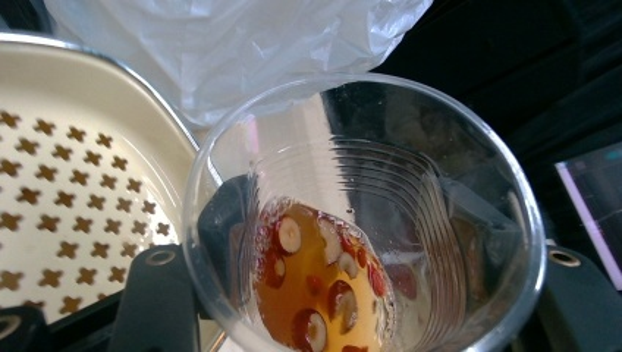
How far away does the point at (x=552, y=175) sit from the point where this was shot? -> About 151.0 cm from the camera.
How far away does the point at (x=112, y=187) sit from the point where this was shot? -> About 14.5 cm from the camera.
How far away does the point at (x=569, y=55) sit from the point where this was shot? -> About 131.4 cm from the camera.
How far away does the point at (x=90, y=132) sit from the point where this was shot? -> About 14.7 cm from the camera.
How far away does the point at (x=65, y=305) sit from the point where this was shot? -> About 11.7 cm from the camera.
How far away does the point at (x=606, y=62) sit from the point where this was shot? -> About 132.2 cm from the camera.
